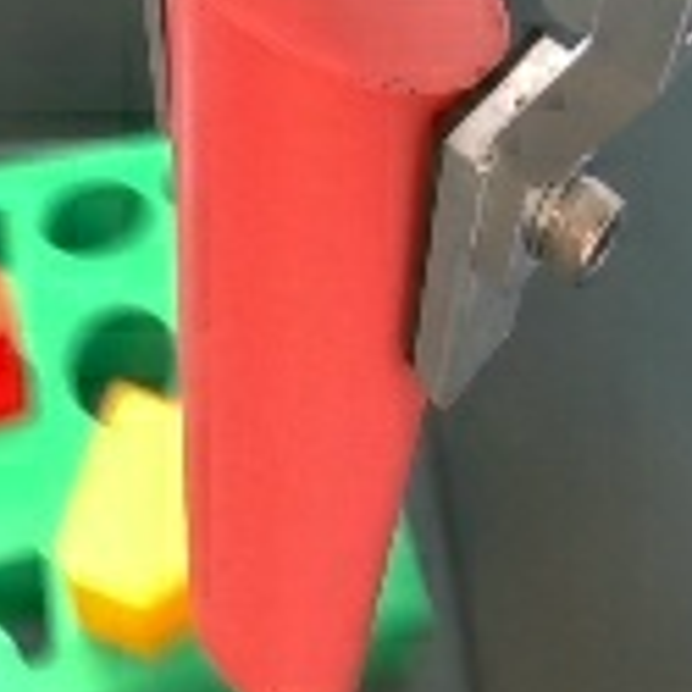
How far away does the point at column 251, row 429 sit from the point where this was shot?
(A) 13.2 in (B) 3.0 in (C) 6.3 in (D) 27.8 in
C
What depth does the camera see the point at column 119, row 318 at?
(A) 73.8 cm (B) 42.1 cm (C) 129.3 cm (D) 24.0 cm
B
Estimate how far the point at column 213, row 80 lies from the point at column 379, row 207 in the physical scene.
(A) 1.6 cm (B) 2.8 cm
B
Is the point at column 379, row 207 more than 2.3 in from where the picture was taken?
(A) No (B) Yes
B
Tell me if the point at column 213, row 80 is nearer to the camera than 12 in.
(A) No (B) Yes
B
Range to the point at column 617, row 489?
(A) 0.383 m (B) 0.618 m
A
